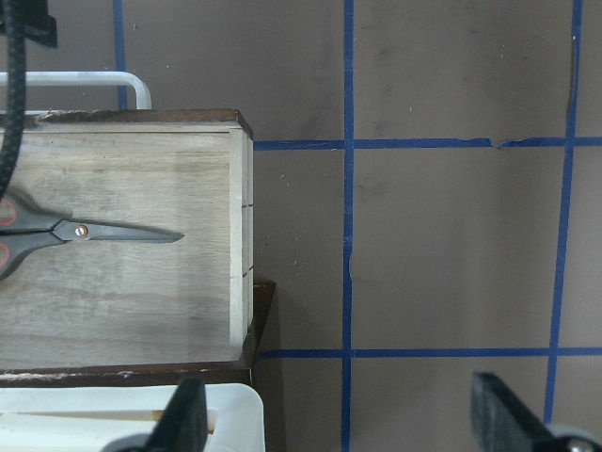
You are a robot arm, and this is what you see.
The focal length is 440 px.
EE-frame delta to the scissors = Left: 240 mm / up: 34 mm / forward: 204 mm
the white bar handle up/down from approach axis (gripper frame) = Up: 152 mm
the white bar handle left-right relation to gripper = Left
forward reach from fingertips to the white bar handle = 182 mm
